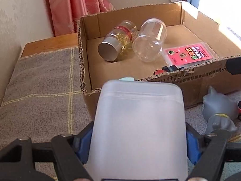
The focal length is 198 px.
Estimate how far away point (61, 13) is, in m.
0.83
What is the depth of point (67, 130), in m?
0.27
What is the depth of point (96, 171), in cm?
9.8
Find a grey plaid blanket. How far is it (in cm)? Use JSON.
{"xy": [41, 86], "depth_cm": 32.9}
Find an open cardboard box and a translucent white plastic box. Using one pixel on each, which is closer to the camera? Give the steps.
Open cardboard box: at (197, 83), depth: about 26.2 cm
Translucent white plastic box: at (139, 123), depth: about 11.7 cm
Compare the depths: 11.7 < 26.2
Closer: translucent white plastic box
